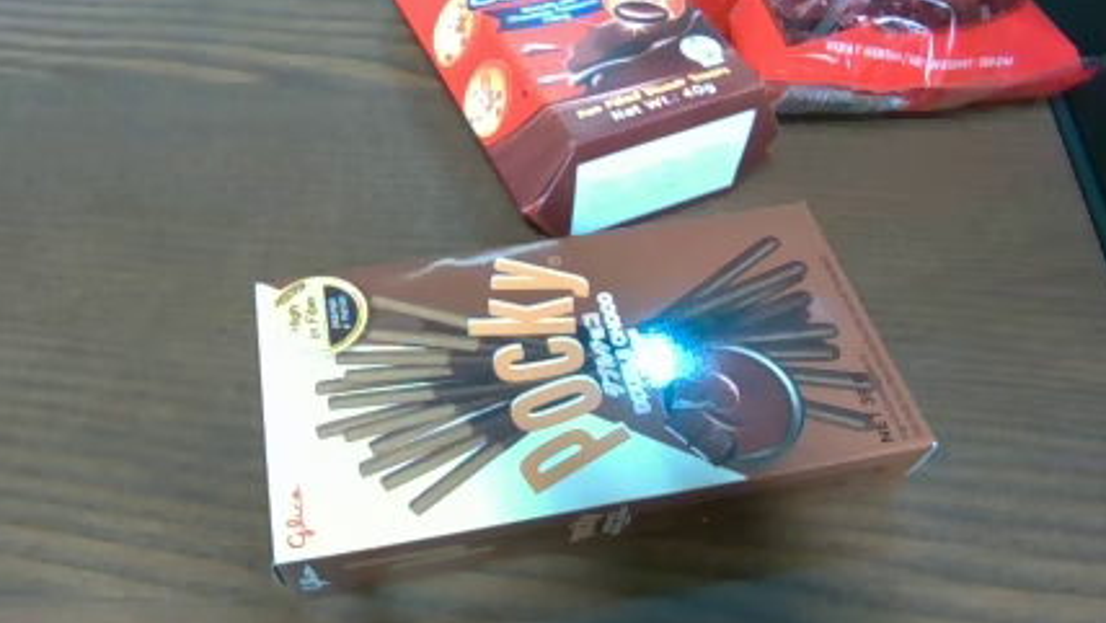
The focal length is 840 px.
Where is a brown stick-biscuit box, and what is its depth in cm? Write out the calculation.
Position in the image: (543, 389)
Endpoints: (268, 442), (876, 335)
Size in the image = sqrt((876 - 268)**2 + (442 - 335)**2) = 617 px
True size ~ 14.5 cm
Depth = focal length * true size / size in the image = 840 * 14.5 / 617 = 19.7 cm
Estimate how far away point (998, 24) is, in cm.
24.8
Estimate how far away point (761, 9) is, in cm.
26.0
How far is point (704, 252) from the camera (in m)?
0.215
